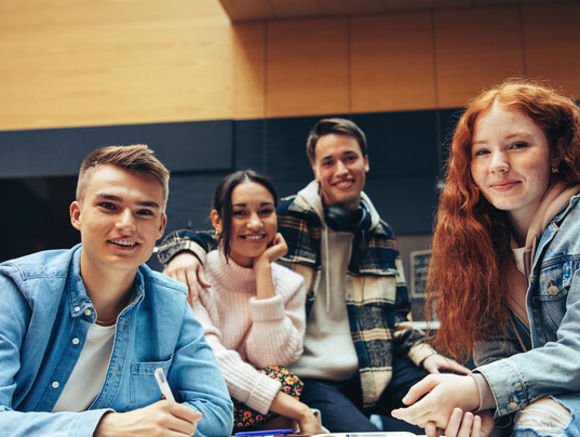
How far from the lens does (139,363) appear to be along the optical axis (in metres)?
1.35

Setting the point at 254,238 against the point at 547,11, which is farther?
the point at 547,11

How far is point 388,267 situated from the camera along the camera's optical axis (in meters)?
2.22

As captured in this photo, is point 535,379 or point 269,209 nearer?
point 535,379

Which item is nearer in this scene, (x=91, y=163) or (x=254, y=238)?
(x=91, y=163)

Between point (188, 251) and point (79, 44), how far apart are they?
3.16 meters

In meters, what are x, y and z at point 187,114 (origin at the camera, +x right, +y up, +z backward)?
(-0.74, 0.75, -4.32)

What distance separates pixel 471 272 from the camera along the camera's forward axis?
1.40 meters

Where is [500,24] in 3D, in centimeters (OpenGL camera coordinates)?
(147, 135, -409)

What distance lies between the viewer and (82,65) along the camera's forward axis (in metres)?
4.52

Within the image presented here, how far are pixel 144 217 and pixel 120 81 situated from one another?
332 cm

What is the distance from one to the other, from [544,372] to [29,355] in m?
1.00

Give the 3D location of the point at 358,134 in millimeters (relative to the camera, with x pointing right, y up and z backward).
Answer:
(277, 339, -2396)

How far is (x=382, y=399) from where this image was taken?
6.69 feet

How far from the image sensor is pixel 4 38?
4657mm

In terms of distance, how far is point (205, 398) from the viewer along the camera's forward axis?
134cm

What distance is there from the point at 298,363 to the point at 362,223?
568mm

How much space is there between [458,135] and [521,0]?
3.06 m

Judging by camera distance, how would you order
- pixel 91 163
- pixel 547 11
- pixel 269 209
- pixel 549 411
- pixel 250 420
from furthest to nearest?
pixel 547 11 → pixel 269 209 → pixel 250 420 → pixel 91 163 → pixel 549 411

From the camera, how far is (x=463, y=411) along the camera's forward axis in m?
1.06

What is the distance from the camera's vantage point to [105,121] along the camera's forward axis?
4.39 meters

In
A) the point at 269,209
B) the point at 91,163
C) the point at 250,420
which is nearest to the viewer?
the point at 91,163

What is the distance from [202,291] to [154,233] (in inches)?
21.7
